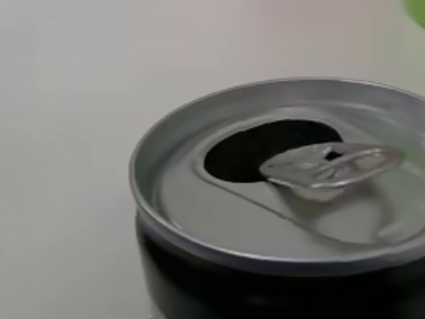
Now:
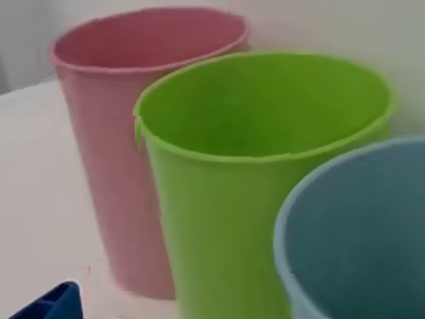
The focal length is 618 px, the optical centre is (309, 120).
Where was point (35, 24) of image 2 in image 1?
out of view
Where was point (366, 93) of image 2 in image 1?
out of view
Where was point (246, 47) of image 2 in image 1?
out of view
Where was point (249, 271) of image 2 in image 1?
out of view
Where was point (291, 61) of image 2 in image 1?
out of view
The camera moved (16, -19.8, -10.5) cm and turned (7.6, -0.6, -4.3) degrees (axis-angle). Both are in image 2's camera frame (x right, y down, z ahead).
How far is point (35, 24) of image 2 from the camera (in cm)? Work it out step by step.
Same point in image 1: out of view, so can't triangulate
Estimated depth ~ 114.7 cm
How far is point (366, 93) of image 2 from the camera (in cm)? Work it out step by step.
Same point in image 1: out of view, so can't triangulate
Estimated depth ~ 42.5 cm
